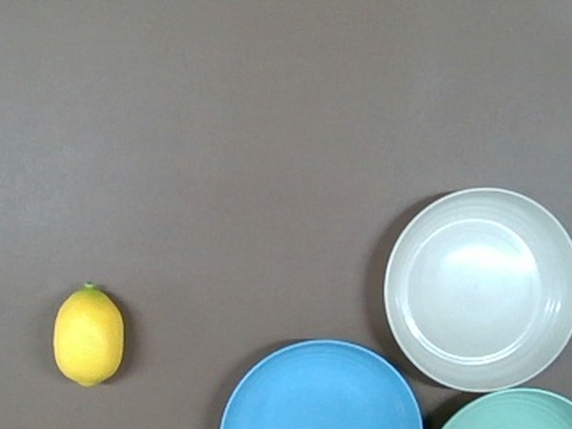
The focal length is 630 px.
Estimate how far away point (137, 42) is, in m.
0.596
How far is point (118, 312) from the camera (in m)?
0.576
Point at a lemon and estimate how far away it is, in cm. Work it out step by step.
Location: (87, 325)
Endpoints: (88, 283), (88, 384)
Apparent size = 384 - 283 = 101 px
Physical size: about 9.3 cm
Distance from the camera = focal length * physical size / apparent size = 630 * 9.3 / 101 = 58.0 cm
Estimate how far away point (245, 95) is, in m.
0.603
